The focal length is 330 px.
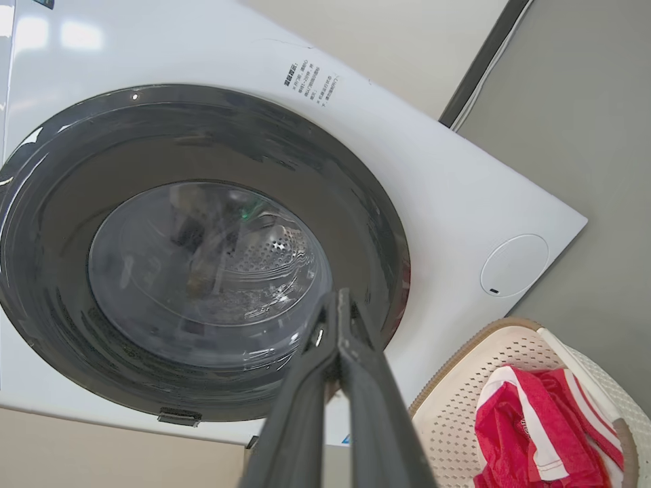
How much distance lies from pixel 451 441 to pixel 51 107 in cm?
66.3

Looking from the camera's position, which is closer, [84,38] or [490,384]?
[84,38]

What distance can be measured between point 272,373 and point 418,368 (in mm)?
235

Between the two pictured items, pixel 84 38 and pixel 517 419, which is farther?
pixel 517 419

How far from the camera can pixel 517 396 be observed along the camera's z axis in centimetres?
42.7

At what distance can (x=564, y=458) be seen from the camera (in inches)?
13.45

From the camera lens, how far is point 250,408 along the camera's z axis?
1.768 feet

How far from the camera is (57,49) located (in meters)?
0.299

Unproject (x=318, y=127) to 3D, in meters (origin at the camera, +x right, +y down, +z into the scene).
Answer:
(-0.007, -0.115, 0.326)

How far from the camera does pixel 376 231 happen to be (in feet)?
1.213

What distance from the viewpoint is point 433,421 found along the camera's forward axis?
1.654 ft

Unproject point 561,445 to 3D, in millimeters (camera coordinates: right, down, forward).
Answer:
(259, 222, 348)

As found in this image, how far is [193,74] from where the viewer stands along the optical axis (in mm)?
311

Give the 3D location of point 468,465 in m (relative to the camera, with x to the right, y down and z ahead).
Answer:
(0.219, 0.339, 0.495)

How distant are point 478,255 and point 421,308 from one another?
10.9 centimetres

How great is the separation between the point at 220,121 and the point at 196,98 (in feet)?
0.089

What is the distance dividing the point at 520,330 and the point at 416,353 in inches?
6.60

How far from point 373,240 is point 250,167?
15.3cm

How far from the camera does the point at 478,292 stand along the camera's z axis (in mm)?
462

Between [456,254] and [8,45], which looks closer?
[8,45]

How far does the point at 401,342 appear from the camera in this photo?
50.3 centimetres
